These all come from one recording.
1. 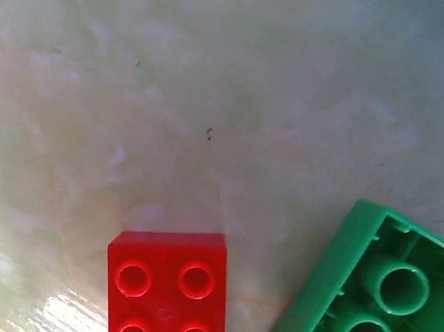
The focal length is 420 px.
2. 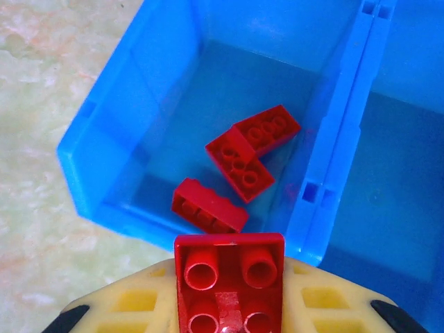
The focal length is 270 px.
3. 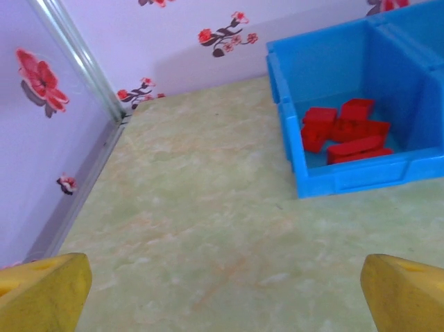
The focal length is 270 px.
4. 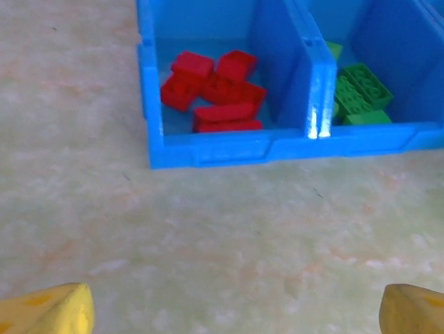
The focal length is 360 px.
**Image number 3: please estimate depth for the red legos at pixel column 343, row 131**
Looks like 36.0 centimetres.

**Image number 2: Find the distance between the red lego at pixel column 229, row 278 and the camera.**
About 7.7 centimetres from the camera.

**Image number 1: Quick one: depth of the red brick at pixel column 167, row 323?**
Roughly 10.5 centimetres.

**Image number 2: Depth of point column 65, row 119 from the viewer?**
28.8 centimetres or so.

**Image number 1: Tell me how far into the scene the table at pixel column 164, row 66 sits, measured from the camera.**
Somewhere near 12.3 centimetres.

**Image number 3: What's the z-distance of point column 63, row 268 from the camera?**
8.0 centimetres, roughly.

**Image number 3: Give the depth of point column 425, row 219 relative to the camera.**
27.5 centimetres from the camera.

